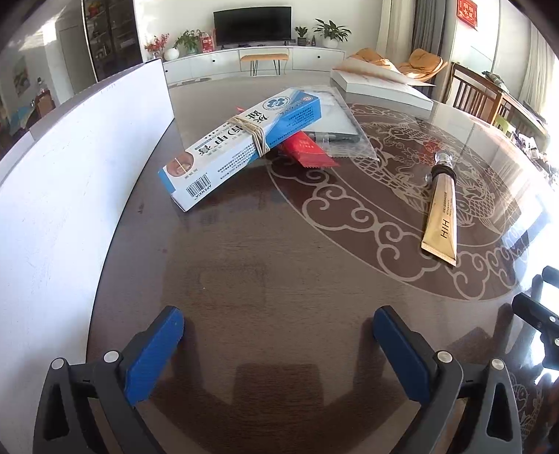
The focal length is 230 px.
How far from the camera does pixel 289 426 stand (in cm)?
7.4

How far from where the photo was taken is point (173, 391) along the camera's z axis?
8.1 centimetres

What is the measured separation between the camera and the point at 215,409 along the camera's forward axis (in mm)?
78

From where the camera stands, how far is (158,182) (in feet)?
0.60

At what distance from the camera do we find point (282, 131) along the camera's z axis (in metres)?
0.17

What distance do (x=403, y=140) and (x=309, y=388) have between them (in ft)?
0.92

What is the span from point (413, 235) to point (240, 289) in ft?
0.41

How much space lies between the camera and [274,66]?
2098 mm

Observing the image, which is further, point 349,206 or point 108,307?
point 349,206

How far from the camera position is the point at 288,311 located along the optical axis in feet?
0.37

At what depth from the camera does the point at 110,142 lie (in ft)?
0.44

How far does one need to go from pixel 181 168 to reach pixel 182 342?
0.12m

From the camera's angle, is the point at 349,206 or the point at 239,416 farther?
the point at 349,206

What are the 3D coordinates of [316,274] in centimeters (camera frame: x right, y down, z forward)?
(2.1, 2.7, 12.6)

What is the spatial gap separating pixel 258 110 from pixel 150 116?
0.14 meters

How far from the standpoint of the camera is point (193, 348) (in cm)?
9.7

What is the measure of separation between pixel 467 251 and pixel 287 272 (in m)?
0.15

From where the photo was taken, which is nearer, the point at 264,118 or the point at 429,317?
the point at 429,317

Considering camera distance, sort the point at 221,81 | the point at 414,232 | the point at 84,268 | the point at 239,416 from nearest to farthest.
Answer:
the point at 239,416
the point at 84,268
the point at 414,232
the point at 221,81

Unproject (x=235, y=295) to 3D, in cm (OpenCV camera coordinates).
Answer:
(-2.4, 3.7, 11.8)

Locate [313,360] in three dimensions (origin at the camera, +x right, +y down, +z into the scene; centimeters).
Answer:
(1.7, 6.4, 9.5)

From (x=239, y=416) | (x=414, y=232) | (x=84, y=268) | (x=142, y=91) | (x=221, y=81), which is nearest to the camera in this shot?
(x=239, y=416)

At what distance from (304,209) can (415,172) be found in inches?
5.27
